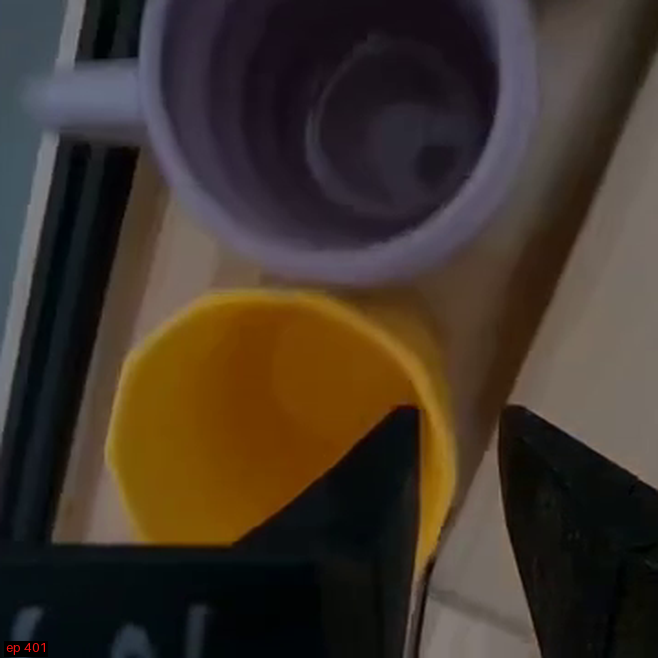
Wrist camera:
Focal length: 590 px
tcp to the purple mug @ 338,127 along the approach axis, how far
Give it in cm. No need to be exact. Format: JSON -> {"value_cm": 11}
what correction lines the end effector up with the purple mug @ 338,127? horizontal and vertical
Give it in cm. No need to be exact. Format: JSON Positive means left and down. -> {"left_cm": 4, "down_cm": -5}
